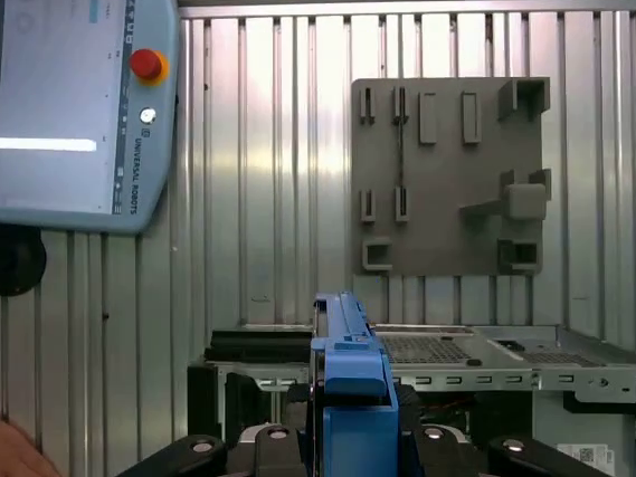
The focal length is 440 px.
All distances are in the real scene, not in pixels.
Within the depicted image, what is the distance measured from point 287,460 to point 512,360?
294 millimetres

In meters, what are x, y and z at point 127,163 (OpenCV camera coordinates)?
(-0.200, -0.079, 0.466)

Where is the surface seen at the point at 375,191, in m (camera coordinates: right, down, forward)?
(0.063, -0.052, 0.487)

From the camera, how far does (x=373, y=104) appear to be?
462 mm

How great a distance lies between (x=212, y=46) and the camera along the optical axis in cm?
50.2

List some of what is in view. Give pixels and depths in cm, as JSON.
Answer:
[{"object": "teach pendant", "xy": [66, 94], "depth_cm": 47.4}]

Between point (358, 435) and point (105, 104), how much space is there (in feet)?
1.526

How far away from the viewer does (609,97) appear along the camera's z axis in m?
0.487

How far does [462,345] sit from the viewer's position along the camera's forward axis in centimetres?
39.5

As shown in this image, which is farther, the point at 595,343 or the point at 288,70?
the point at 288,70

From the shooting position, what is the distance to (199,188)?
502 mm

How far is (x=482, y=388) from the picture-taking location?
32.1 centimetres

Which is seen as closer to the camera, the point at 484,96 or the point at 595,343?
the point at 595,343

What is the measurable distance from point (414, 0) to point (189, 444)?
1.723 ft

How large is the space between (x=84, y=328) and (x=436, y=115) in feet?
1.527

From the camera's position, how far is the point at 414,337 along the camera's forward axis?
43.5 cm

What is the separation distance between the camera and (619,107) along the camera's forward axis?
1.596 feet
